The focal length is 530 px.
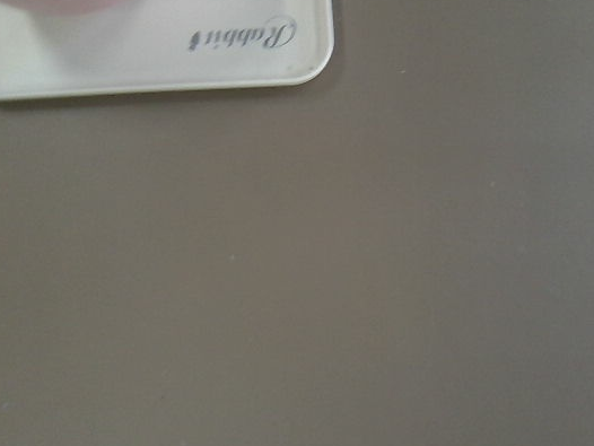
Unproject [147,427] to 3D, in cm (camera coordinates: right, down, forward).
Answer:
(-11.5, 15.7, 40.2)

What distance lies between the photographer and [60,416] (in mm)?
409

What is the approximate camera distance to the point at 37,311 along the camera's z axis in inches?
16.61

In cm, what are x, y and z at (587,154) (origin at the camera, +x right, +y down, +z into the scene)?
(22.4, -5.3, 39.9)

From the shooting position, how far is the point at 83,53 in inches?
17.45

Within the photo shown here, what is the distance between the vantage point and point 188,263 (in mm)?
416

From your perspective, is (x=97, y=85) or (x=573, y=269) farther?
(x=97, y=85)

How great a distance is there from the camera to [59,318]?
0.419m

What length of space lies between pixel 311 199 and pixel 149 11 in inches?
8.14

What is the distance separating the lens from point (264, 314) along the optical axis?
1.330ft

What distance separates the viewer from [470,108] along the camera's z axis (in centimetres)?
41.2

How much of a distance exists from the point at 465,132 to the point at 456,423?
0.730 ft

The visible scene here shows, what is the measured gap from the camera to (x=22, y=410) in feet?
1.353

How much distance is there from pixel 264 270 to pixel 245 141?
0.105 m

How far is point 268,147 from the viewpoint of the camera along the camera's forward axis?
423mm

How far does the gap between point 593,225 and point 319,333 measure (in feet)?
0.737

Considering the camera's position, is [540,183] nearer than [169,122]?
Yes

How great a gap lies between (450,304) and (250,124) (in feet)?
0.692

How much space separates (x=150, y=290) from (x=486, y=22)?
1.121ft

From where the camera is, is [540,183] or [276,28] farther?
[276,28]

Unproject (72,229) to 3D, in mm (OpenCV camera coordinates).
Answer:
(-180, 6, 428)
